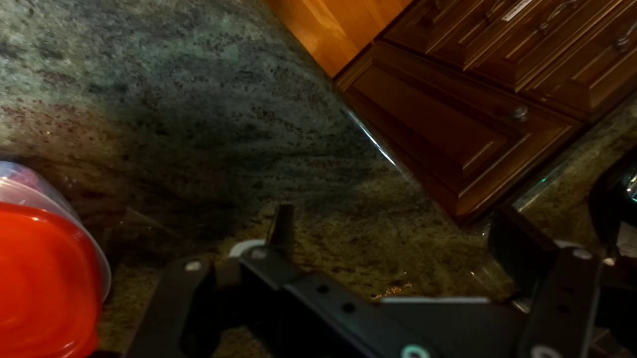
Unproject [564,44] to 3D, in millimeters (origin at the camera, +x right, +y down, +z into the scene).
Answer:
(472, -264, 706)

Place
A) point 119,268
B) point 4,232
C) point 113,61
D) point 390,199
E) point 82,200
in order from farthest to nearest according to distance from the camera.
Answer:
point 390,199 > point 119,268 > point 82,200 > point 113,61 > point 4,232

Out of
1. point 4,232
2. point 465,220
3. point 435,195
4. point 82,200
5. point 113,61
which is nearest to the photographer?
point 4,232

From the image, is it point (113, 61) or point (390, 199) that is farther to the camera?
point (390, 199)

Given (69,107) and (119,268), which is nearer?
(69,107)

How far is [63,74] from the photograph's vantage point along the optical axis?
11.31 inches

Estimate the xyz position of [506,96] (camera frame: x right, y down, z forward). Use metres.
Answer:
(0.369, -0.166, 0.722)

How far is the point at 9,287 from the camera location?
9.82 inches

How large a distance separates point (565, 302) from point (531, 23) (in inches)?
35.06

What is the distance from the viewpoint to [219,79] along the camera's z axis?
324 millimetres

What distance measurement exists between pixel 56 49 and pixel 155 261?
225mm

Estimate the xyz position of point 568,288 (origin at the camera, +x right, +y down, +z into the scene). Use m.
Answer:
(0.063, 0.027, 0.093)

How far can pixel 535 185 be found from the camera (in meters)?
0.572

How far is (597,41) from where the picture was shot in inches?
26.08

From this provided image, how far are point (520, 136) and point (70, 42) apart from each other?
0.662m

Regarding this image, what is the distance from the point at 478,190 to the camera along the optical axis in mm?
646

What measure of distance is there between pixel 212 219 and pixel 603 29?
0.760 metres

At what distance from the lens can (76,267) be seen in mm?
261

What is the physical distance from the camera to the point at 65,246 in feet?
0.824

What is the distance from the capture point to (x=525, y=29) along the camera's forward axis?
79.6 cm

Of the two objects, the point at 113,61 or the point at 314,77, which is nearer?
the point at 113,61

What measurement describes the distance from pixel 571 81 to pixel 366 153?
480 mm

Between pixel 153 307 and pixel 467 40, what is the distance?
3.231 feet
